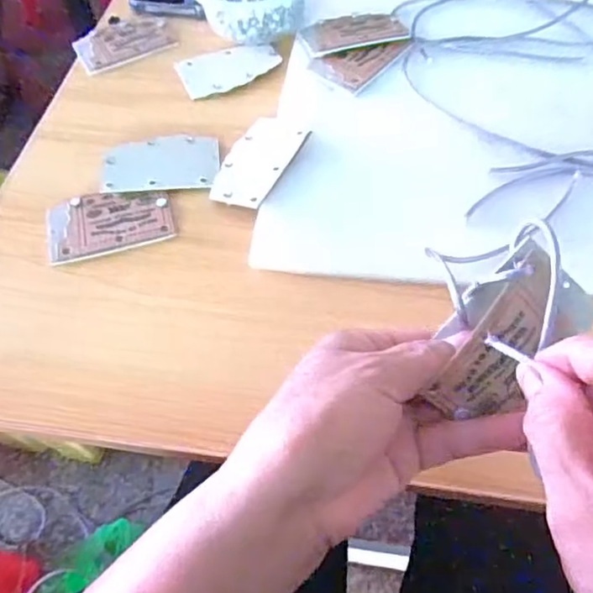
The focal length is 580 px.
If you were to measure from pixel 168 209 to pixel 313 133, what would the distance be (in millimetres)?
118

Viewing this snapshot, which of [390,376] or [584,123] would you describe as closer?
[390,376]

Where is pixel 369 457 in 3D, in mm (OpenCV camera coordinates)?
(28, 63, 226)

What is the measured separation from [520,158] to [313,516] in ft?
0.987

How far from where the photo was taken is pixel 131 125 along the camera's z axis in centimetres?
46.0

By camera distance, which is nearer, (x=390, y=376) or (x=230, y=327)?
(x=390, y=376)

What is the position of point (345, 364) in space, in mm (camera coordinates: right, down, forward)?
(20, 28, 234)

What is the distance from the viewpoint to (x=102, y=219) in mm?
405

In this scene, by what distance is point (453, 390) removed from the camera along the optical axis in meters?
0.253

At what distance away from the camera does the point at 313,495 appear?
21.6cm

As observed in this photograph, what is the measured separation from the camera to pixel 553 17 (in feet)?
1.620

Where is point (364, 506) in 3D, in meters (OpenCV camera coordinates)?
(0.027, 0.083, 0.229)

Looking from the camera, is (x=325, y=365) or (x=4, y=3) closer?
(x=325, y=365)

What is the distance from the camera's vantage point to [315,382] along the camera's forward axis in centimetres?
22.9

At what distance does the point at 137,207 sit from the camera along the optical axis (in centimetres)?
41.0

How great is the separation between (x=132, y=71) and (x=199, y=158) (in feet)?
0.428

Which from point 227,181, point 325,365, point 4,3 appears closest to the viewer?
point 325,365

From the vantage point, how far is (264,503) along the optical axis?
210 millimetres

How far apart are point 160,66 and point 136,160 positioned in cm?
12.5

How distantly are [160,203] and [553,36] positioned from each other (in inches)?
13.83

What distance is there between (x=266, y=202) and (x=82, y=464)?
81.2 centimetres

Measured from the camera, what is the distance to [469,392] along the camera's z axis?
0.837ft

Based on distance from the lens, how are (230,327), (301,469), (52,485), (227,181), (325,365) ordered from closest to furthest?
1. (301,469)
2. (325,365)
3. (230,327)
4. (227,181)
5. (52,485)
